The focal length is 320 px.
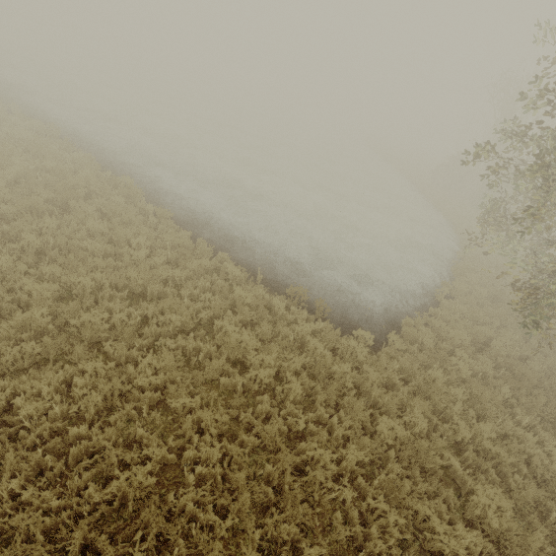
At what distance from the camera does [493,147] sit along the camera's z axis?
29.4 ft

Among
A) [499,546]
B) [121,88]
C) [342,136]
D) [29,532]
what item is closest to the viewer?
[29,532]

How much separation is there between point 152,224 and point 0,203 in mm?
3925

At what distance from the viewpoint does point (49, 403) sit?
4.85 metres

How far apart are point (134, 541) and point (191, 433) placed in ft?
4.84

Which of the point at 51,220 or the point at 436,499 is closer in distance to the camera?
the point at 436,499

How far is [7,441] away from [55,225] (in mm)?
6236

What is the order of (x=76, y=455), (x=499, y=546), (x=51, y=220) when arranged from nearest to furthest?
1. (x=76, y=455)
2. (x=499, y=546)
3. (x=51, y=220)

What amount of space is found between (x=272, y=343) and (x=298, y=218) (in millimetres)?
9586

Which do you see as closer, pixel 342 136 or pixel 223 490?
pixel 223 490

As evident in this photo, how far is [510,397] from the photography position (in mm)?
8116

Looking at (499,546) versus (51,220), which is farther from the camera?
(51,220)

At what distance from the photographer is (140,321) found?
22.4 ft

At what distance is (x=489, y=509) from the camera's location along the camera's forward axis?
549cm

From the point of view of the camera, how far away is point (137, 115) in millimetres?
22775

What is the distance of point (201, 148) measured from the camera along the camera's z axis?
827 inches

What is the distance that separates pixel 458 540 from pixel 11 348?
8.11m

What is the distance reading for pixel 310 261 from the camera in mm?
11973

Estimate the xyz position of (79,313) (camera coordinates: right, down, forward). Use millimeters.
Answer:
(-3823, 691, 6012)

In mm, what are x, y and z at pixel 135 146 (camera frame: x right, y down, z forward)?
(-7630, -7050, 16906)
